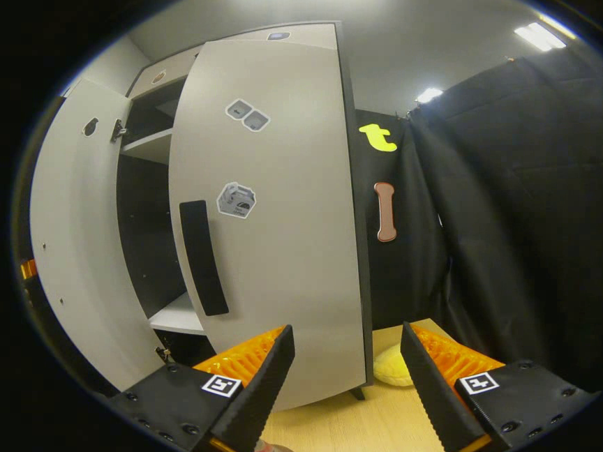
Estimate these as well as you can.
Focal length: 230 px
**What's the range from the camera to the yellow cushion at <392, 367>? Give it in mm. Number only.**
437

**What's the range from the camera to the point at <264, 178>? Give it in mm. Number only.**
292

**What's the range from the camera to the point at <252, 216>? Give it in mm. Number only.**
292

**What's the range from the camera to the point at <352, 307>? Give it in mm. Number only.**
338

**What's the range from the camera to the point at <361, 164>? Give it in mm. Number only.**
1070

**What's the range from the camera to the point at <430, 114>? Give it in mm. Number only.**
1059

